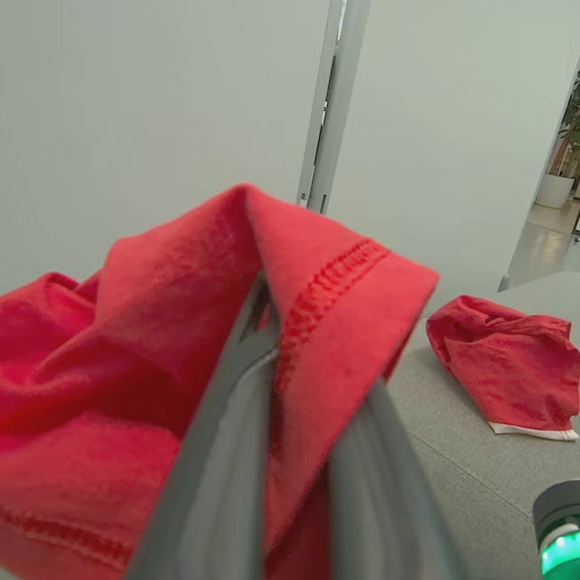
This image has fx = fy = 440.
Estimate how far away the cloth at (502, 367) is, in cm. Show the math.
True span ≈ 13.8 cm
Opposite edges: (496, 432), (509, 308)
Apparent span = √((509 - 496)² + (432 - 308)²) = 125 px
Distance from the camera = focal length · true span / apparent span = 440 · 13.8 / 125 = 48.6 cm
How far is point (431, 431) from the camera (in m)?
0.473
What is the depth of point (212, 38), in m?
0.573
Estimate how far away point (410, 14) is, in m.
0.791
